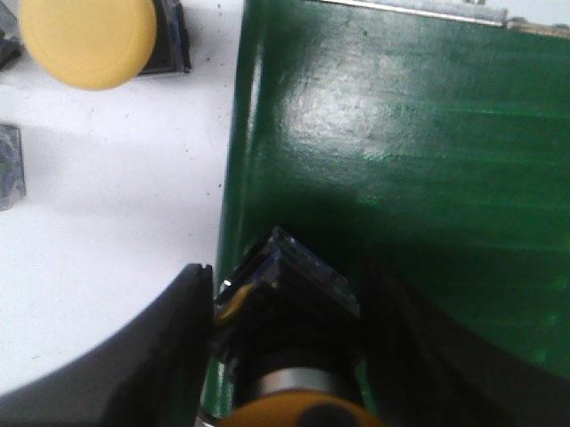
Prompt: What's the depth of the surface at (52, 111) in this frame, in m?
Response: 0.203m

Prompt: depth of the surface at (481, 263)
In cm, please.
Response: 15.3cm

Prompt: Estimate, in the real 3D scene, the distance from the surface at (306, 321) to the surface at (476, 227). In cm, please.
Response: 7.4cm

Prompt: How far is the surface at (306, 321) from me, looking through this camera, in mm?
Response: 111mm

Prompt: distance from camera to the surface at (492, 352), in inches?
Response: 3.1in

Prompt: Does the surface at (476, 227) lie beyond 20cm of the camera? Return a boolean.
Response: False

